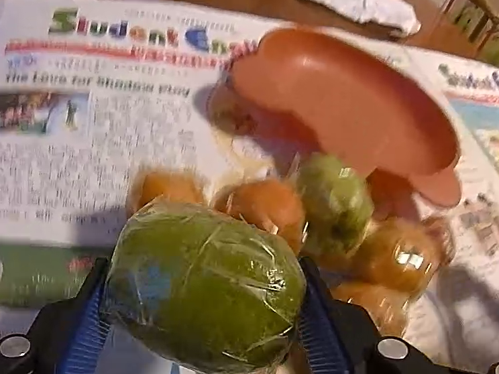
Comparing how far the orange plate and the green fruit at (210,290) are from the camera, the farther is the orange plate.
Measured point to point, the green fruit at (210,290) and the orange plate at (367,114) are 232 mm apart.
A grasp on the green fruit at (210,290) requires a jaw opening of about 49 mm.
